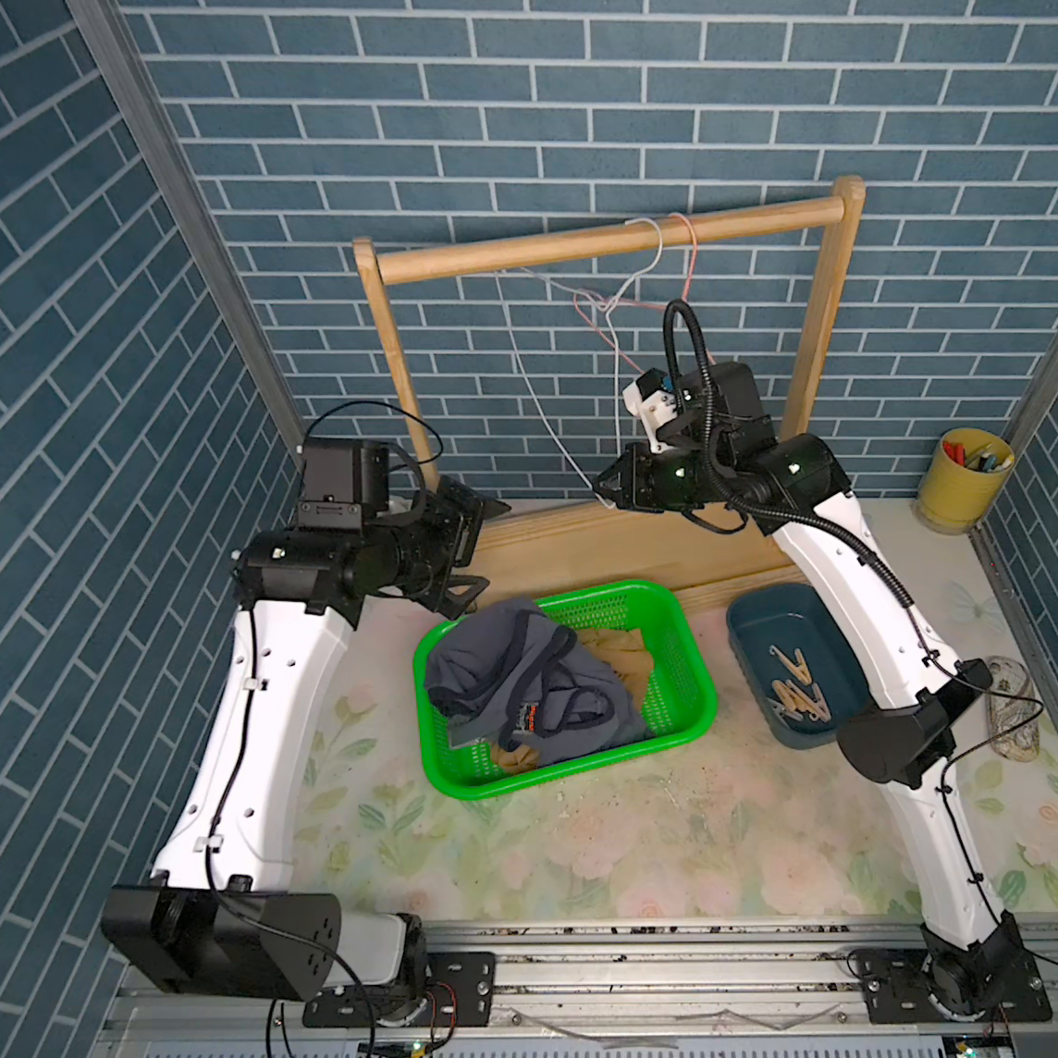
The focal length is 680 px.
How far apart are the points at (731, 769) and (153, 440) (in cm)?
82.7
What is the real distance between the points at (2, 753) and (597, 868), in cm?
60.5
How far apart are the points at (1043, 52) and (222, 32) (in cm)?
89.3
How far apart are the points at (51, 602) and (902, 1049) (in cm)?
98.0
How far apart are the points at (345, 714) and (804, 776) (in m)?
0.65
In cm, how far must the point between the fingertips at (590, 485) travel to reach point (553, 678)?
25.8
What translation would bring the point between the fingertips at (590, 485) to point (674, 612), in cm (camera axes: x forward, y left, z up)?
20.9, -10.9, -15.9
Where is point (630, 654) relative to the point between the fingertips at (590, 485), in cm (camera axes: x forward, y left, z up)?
21.7, -4.5, -21.9
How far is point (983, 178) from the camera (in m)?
0.85
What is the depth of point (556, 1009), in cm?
74.3
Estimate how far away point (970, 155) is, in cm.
83.0
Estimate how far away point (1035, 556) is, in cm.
111.7
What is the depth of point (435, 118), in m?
0.80
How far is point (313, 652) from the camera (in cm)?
45.7
